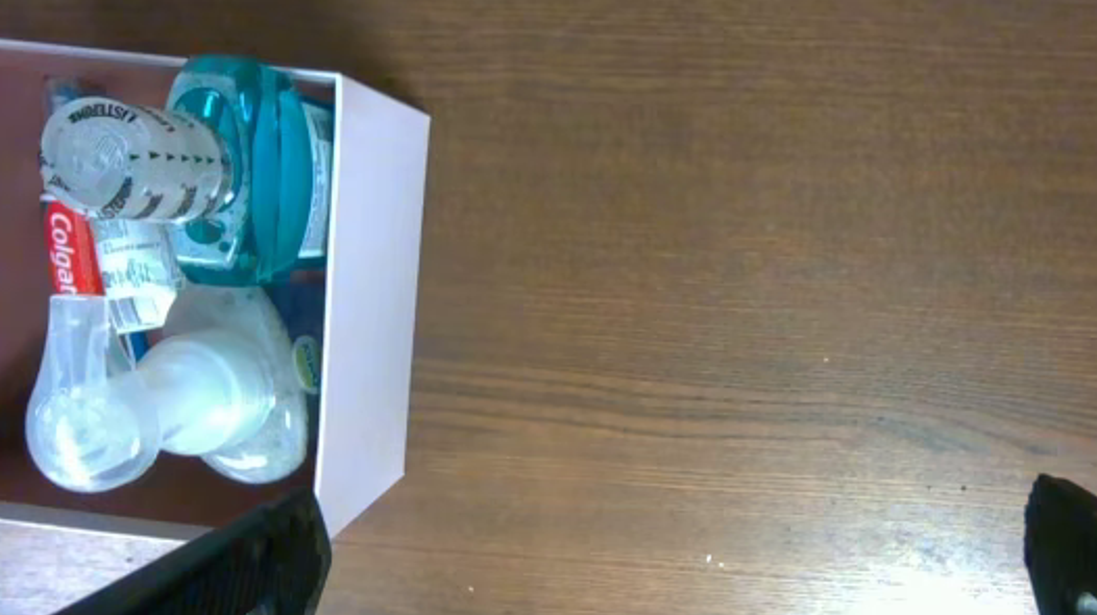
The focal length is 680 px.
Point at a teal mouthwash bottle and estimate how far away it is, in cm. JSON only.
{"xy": [213, 165], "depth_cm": 20.5}
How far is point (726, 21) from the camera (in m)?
0.337
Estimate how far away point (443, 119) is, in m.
0.346
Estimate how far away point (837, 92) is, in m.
0.337
